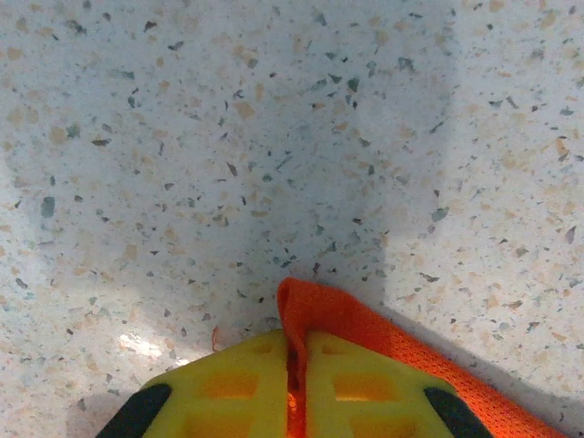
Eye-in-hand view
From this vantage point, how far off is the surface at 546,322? 9.2 centimetres
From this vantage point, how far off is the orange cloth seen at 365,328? 8.9 centimetres
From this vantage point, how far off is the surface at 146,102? 8.0 centimetres
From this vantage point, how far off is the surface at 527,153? 8.2 centimetres
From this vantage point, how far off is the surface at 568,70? 7.8 centimetres
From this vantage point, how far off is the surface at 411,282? 9.0 centimetres
